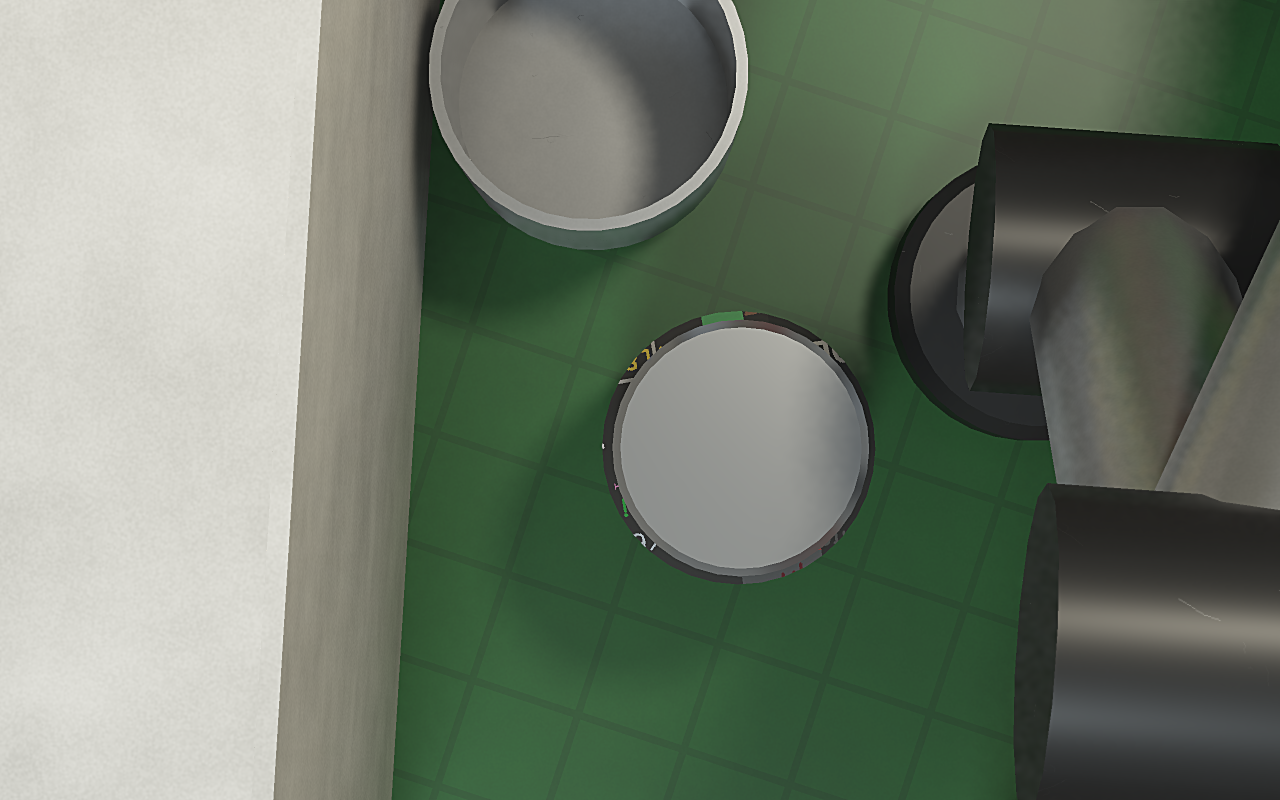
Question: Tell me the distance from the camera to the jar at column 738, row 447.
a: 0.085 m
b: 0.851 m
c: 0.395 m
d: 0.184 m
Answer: b

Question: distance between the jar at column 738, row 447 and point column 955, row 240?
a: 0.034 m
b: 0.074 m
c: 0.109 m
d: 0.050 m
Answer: c

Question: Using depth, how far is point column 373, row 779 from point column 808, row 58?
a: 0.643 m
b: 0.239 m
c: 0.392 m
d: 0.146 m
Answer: b

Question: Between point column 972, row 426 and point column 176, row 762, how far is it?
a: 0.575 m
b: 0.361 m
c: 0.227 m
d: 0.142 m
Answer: b

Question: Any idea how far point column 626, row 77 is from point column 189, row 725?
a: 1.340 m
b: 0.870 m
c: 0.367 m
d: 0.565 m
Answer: c

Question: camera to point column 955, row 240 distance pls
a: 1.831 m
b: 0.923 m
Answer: b

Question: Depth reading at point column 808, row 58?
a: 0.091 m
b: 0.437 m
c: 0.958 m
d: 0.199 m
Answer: c

